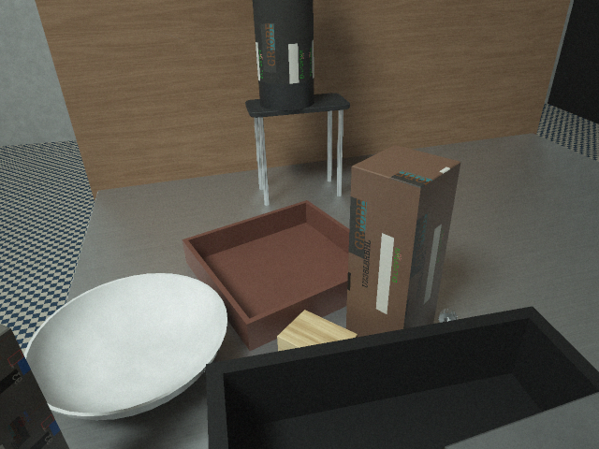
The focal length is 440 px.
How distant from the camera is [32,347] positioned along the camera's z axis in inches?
16.74

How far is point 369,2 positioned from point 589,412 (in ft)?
2.47

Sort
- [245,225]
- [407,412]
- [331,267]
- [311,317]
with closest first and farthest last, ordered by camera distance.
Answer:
1. [407,412]
2. [311,317]
3. [331,267]
4. [245,225]

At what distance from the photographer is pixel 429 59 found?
2.877 feet

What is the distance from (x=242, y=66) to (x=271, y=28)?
0.596 feet

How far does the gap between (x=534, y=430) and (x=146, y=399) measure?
32.8 cm

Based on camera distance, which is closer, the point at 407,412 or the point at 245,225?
the point at 407,412

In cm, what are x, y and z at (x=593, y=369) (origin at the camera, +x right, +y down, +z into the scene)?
(23.1, 11.3, 34.4)

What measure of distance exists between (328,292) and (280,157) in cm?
45.5

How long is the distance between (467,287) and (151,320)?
0.39 m

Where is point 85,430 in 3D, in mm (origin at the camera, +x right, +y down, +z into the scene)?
(-192, 185, 394)

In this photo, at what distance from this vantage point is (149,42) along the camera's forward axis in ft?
2.40

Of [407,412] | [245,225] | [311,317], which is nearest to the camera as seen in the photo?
[407,412]

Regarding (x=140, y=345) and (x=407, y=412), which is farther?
(x=140, y=345)

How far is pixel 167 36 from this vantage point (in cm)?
73.4

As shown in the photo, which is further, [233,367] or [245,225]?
[245,225]

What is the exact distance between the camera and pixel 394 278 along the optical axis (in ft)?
1.32

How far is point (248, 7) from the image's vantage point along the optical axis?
0.74 metres

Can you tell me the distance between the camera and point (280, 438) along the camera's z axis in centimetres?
37.9

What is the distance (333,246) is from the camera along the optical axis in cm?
63.5

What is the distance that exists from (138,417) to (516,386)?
1.163ft

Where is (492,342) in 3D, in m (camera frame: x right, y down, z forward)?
(0.177, 0.108, 0.402)

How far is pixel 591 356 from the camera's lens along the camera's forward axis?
450 millimetres
